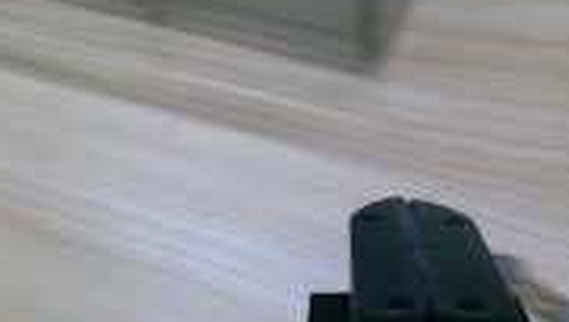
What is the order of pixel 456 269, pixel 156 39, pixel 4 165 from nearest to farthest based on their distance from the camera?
pixel 456 269, pixel 4 165, pixel 156 39

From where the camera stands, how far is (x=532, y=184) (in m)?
0.143

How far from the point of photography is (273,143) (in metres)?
0.157

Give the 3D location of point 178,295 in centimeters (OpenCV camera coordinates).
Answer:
(-2.0, 2.6, 13.4)

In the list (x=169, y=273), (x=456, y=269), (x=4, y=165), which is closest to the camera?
(x=456, y=269)

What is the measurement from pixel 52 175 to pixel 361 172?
6.8 centimetres

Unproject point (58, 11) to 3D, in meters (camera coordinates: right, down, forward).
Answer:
(-0.059, -0.039, 0.193)

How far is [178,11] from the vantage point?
0.188 metres

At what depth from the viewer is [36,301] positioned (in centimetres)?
13.7

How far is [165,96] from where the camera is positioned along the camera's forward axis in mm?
169

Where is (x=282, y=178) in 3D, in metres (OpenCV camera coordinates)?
(0.000, 0.004, 0.150)

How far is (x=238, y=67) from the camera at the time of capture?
0.173 meters

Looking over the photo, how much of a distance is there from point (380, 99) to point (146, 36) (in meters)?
0.064

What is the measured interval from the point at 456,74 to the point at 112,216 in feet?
0.282

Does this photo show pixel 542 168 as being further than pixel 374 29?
No

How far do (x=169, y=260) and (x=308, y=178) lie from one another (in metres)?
0.034

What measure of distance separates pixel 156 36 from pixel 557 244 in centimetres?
11.2

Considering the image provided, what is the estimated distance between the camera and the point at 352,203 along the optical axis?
144mm

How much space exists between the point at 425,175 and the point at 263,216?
0.036 m

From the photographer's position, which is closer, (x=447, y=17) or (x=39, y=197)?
(x=39, y=197)

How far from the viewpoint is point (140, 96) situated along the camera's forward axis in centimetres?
17.0

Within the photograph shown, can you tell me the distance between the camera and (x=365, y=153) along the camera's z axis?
0.500 feet

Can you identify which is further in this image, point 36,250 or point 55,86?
point 55,86
